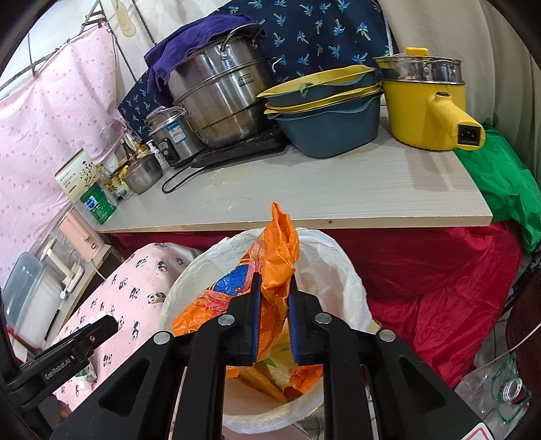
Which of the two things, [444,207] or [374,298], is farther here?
[374,298]

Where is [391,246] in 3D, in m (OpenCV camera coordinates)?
(0.235, 0.038, 0.366)

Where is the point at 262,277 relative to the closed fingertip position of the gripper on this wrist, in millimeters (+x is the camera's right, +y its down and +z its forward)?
(-6, -11, -22)

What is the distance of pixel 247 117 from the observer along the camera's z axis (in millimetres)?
450

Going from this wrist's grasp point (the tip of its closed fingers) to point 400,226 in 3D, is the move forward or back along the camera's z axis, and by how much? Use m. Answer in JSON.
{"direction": "forward", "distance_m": 0.076}

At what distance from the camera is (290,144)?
467mm

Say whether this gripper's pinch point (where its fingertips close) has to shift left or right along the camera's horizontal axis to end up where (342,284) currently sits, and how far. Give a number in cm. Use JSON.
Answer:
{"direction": "right", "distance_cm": 6.7}

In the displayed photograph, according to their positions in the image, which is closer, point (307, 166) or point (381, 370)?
point (381, 370)

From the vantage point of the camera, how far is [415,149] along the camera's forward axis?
0.925 feet

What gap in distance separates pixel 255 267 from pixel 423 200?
209 millimetres

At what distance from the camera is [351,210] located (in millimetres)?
239

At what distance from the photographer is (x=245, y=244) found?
0.31 metres

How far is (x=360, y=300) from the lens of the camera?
0.539ft

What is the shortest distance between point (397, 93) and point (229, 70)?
0.34m

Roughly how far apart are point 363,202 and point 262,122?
0.35 m

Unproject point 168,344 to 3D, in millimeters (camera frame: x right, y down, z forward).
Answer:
(-37, 42, 61)

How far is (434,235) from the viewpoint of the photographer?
0.980 feet

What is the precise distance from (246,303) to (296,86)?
47.4cm

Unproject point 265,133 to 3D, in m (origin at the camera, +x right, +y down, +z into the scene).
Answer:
(-0.015, -0.220, 0.456)

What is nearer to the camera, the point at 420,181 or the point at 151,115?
the point at 420,181

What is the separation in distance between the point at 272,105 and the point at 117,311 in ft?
1.65

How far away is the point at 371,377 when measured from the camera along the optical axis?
0.06 metres

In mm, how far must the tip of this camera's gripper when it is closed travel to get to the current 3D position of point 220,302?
59

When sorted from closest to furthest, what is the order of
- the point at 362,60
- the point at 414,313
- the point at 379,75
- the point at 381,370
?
the point at 381,370 < the point at 379,75 < the point at 362,60 < the point at 414,313

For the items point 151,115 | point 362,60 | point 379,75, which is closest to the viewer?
point 379,75

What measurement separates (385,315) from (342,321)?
2.004 ft

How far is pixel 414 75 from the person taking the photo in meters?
0.21
